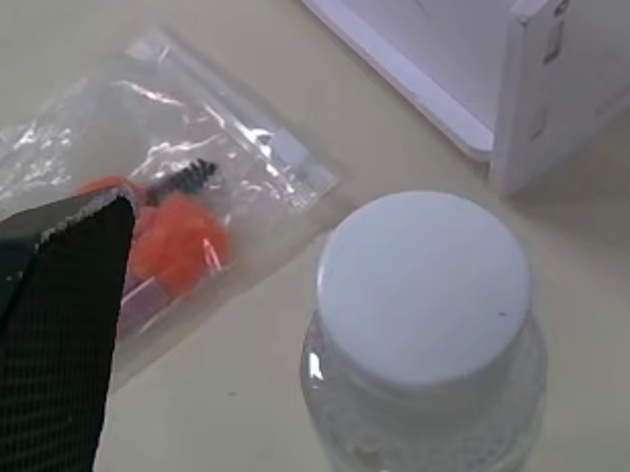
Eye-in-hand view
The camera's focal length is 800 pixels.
Query: farther from camera: the white cap @ (418, 368) or point (332, 201)?
Result: point (332, 201)
Query: What's the difference between how far point (189, 205) is and how far point (17, 278) is from the camera?
Result: 129 mm
Query: How far is point (232, 29) beyond point (408, 334) as seen from the camera?
Result: 155 mm
Query: What's the distance between the white cap @ (418, 368) and point (332, 201)?
Result: 124 mm
